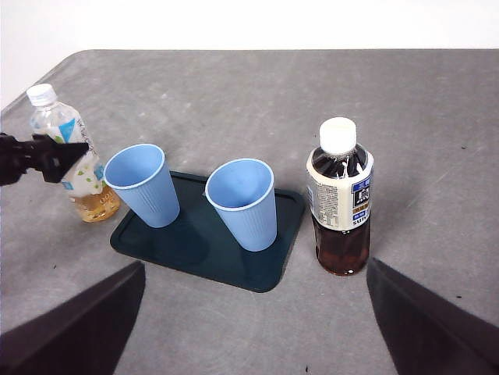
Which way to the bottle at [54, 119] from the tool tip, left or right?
Left, as far as I can tell.

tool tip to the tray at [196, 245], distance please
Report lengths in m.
Around 0.385 m to the tray.

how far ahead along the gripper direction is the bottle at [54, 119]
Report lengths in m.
0.350 m.

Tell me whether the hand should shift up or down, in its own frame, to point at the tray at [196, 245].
Move down.

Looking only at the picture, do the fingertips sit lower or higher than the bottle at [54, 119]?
The fingertips are lower in the picture.

